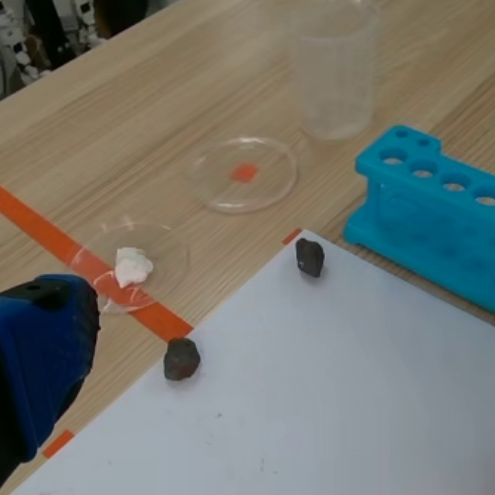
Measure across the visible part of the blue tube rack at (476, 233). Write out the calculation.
Actual span ≈ 8.0 cm
Edge pixels: (438, 285), (491, 174)
Span in the image = √((491 − 438)² + (285 − 174)²) = 123 px
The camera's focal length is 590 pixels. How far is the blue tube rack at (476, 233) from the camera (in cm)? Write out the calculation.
Depth = focal length × actual span ÷ span in the image = 590 × 8.0 ÷ 123 = 38.4 cm
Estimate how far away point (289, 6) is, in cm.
68.5
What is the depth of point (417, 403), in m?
0.343
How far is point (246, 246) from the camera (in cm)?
44.0
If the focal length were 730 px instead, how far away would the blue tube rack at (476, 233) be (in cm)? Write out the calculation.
Depth = focal length × actual span ÷ span in the image = 730 × 8.0 ÷ 123 = 47.5 cm
